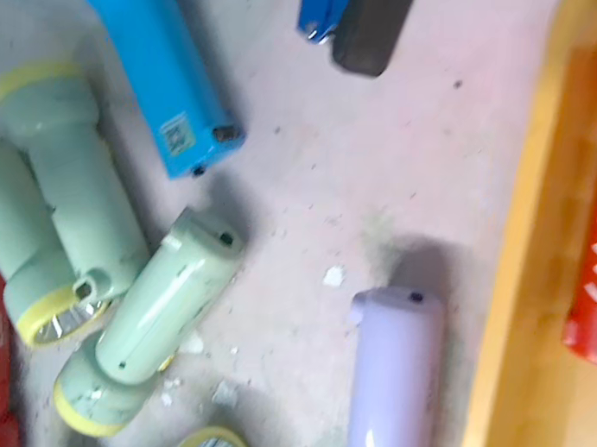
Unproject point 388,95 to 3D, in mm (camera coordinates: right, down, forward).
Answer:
(44, -57, 265)

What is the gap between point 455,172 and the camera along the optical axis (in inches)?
9.97

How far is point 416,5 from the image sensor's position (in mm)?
252

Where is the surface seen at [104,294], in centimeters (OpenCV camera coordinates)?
(-9.6, 3.2, 32.7)

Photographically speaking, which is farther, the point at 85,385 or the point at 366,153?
the point at 85,385

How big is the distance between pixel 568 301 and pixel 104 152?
0.834 ft

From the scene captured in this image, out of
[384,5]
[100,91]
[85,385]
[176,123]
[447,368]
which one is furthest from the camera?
[100,91]

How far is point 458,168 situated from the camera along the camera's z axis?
252mm

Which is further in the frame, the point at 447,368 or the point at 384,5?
the point at 447,368

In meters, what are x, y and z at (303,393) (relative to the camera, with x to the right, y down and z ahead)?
(0.006, 0.080, 0.314)

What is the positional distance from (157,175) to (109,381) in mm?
103

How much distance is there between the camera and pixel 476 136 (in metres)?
0.245

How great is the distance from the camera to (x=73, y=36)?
365 mm

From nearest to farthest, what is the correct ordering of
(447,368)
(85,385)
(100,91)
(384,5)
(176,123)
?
(384,5)
(447,368)
(176,123)
(85,385)
(100,91)

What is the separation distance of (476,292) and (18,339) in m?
0.312

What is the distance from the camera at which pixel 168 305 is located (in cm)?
30.4

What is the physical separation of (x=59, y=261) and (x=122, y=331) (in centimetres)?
6.3

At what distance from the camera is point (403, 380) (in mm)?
245

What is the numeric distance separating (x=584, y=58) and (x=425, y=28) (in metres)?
0.097

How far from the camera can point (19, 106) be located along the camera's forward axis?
0.328 meters

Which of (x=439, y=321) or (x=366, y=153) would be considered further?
(x=366, y=153)

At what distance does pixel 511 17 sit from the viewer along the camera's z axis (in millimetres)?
230

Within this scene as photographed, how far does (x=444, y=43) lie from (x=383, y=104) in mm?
39
